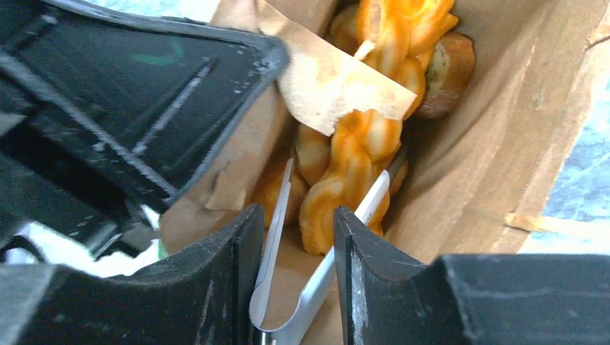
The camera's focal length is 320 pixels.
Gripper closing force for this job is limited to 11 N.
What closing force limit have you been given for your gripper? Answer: My closing force is limited to 11 N.
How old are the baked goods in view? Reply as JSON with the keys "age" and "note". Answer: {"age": null, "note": "I can't tell how old the baked goods are from a photo."}
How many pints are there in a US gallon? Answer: 8 US pints
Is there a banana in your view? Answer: No, I don't see a banana.
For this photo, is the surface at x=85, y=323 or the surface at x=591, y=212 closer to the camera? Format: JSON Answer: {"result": "surface at x=85, y=323"}
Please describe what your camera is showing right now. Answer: A pair of pale, curved gripper fingers reaches into an open brown container holding several shiny golden-brown baked goods, with a blurry black object at the left.
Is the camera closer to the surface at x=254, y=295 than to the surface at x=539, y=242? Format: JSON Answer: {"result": true}
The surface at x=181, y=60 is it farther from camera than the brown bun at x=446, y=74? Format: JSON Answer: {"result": false}
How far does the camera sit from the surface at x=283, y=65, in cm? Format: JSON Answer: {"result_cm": 14.4}
